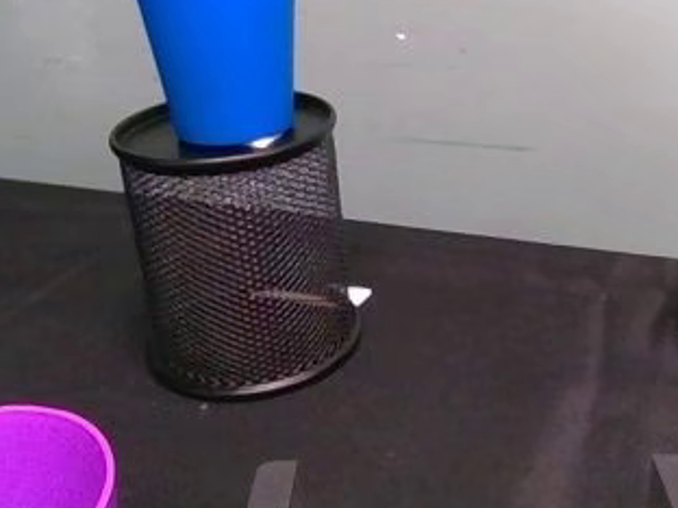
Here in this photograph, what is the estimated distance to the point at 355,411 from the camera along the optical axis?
0.320 metres

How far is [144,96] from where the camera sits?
0.867m

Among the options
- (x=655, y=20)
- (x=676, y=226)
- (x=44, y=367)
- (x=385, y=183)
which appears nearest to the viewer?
(x=44, y=367)

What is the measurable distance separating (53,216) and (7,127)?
20.22 inches

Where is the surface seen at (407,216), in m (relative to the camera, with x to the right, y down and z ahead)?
(0.064, -0.035, 0.788)

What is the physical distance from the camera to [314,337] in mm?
335

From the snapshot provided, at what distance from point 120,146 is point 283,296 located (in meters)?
0.079

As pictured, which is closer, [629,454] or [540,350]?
[629,454]

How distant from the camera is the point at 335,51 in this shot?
2.437 ft

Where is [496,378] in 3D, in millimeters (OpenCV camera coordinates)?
(61, 48, 330)

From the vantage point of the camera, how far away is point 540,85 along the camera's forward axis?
672 mm

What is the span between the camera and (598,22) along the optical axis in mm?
628

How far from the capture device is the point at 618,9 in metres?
0.617

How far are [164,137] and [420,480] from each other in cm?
15.4

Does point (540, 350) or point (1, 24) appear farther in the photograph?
point (1, 24)

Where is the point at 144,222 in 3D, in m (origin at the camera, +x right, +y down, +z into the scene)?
(-0.070, -0.012, 0.316)

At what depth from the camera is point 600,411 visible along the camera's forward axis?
30.5 centimetres

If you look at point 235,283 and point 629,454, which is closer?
point 629,454

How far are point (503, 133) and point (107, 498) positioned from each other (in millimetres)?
583

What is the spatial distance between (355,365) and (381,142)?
0.442 m

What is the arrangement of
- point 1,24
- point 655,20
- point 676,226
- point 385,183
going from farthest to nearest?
point 1,24 > point 385,183 > point 676,226 > point 655,20

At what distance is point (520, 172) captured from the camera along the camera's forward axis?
0.715 meters

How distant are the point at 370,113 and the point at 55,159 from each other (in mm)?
399
